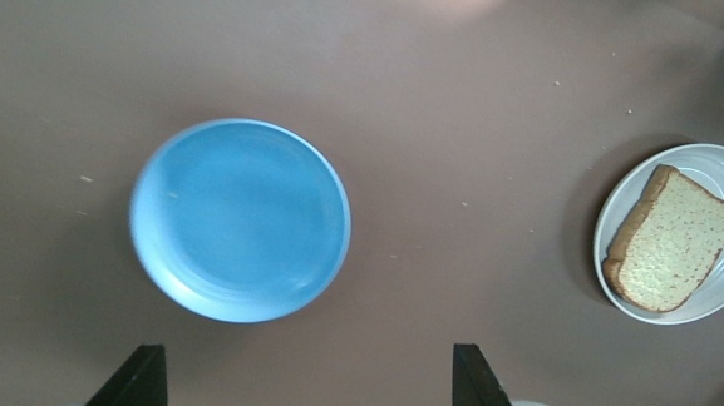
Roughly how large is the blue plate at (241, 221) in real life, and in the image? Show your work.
Actual size ≈ 19.9 cm
Edges: (131, 220), (349, 220)
Apparent size = 349 - 131 = 218 px
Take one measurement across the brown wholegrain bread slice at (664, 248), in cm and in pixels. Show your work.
Actual size ≈ 14.2 cm
Edges: (630, 303), (704, 188)
Apparent size = sqrt((704 - 630)^2 + (303 - 188)^2) = 137 px
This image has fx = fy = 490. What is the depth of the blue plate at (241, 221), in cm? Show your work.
Depth = focal length * actual size / apparent size = 490 * 19.9 / 218 = 44.7 cm
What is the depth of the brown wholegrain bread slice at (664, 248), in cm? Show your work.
Depth = focal length * actual size / apparent size = 490 * 14.2 / 137 = 50.8 cm
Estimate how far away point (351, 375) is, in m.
0.527
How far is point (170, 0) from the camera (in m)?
0.424
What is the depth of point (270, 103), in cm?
45.3
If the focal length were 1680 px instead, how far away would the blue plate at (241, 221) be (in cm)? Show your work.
Depth = focal length * actual size / apparent size = 1680 * 19.9 / 218 = 153.4 cm
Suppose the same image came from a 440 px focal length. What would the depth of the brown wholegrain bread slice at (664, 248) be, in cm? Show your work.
Depth = focal length * actual size / apparent size = 440 * 14.2 / 137 = 45.6 cm
